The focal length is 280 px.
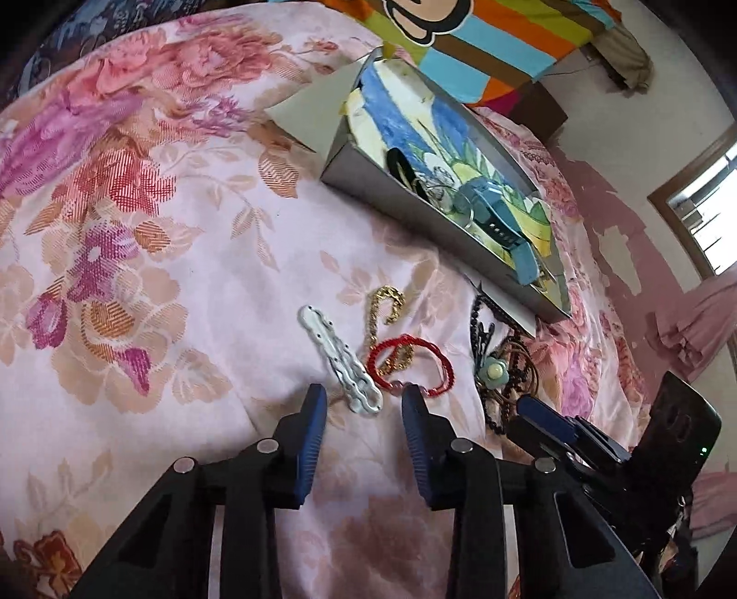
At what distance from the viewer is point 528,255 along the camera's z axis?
0.691ft

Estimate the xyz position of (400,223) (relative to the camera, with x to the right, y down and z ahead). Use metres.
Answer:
(0.025, -0.068, 0.190)

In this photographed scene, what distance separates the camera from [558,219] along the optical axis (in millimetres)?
830

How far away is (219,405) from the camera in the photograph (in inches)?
3.39

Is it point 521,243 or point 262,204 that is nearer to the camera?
point 262,204

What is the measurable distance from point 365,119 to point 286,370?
0.19m

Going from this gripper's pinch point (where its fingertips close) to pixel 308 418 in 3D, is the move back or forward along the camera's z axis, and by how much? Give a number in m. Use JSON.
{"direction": "back", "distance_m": 0.039}

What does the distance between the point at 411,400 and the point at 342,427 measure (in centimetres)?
3.4

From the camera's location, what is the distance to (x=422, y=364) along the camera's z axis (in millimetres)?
167

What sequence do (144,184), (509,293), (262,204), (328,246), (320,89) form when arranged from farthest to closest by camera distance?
(509,293) > (320,89) > (328,246) > (262,204) > (144,184)

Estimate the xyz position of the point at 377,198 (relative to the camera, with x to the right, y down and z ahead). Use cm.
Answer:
(0.9, -7.8, 16.9)

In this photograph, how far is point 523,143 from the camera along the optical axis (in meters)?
1.04

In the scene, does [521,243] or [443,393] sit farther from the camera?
[521,243]

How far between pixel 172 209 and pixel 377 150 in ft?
0.49

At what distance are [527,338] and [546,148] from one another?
1.93 meters

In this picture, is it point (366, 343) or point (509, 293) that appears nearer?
point (366, 343)

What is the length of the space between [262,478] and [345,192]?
16.3 centimetres

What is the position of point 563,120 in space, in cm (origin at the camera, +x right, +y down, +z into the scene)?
(131.8, -132.2, 115.4)

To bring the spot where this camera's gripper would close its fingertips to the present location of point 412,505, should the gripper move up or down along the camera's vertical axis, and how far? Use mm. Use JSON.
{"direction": "down", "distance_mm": 47}

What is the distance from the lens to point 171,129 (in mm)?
102

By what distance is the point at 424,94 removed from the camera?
0.888ft

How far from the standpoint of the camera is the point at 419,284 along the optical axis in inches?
6.97

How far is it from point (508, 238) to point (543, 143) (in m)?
1.87

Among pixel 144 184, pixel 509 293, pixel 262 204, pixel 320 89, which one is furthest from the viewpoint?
pixel 509 293

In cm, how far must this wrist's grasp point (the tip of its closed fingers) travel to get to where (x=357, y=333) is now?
3.1

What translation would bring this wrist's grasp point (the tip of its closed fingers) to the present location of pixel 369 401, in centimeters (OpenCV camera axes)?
(0.3, 0.4, 0.3)

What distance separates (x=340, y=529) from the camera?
3.66 inches
